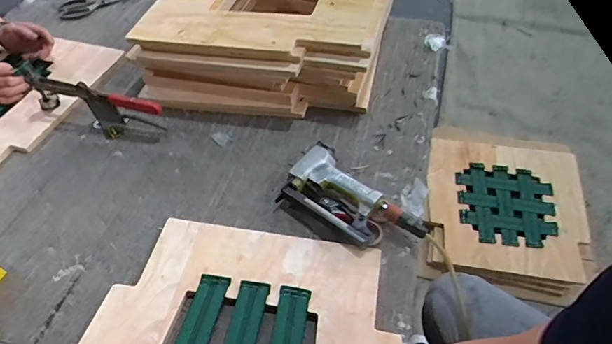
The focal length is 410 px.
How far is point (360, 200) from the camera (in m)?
0.68
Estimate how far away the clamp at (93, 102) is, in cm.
85.0
